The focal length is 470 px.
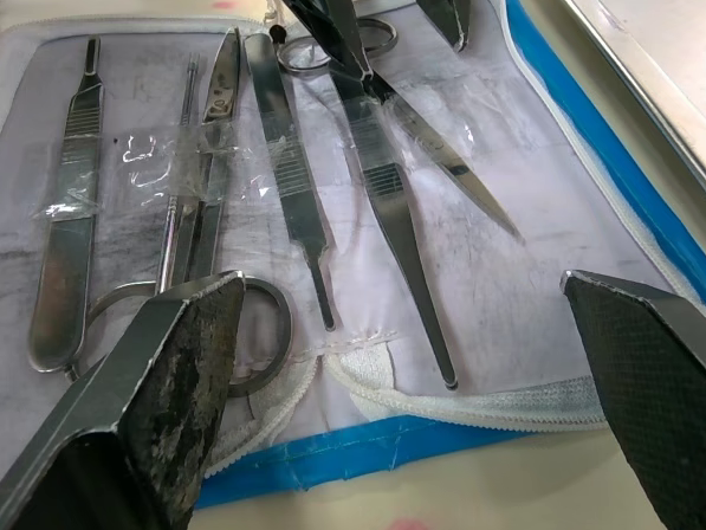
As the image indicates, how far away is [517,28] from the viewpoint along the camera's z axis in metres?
0.154

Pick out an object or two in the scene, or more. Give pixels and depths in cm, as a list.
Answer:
- tools [291, 166]: 12.3 cm

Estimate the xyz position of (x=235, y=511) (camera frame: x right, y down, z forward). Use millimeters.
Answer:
(-20, 42, 80)

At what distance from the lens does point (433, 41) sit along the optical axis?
0.502 feet

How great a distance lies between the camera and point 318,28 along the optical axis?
5.57 inches

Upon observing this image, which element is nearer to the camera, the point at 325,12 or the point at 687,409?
the point at 687,409

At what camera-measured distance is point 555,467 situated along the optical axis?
0.082 metres

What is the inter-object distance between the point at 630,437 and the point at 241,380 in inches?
2.77

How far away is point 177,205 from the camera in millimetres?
117

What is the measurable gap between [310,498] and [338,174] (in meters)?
0.075

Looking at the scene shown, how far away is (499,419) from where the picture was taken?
86 mm

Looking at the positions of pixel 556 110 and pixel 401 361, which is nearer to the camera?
pixel 401 361

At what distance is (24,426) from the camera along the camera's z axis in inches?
3.44

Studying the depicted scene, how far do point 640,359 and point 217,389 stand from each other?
7.1 cm

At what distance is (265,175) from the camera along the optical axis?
0.400ft

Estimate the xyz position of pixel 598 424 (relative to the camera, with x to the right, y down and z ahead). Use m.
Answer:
(0.046, 0.030, 0.085)

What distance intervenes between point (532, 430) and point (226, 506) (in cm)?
5.6

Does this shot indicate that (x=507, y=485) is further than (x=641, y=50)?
No
